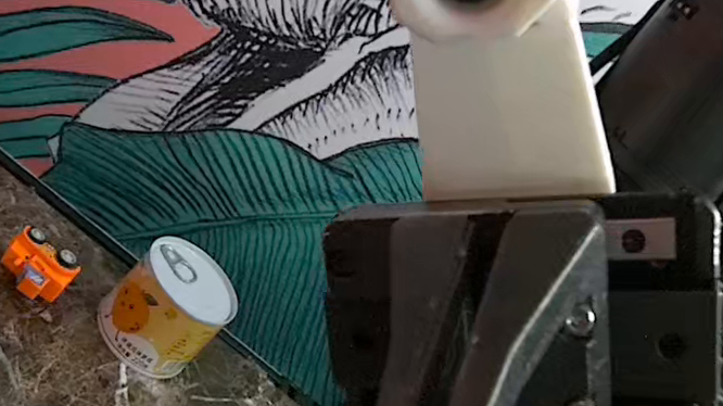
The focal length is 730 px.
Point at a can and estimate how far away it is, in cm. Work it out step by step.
Position in the image: (169, 307)
Edge pixels: (119, 358), (212, 259)
Size in pixels = sqrt((212 - 119)^2 + (358 - 259)^2) = 136 px
Real size: about 9.3 cm
Distance = focal length * real size / size in pixels = 730 * 9.3 / 136 = 49.9 cm
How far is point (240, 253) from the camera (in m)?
0.678
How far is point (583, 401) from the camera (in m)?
0.159
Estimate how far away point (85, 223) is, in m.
0.600
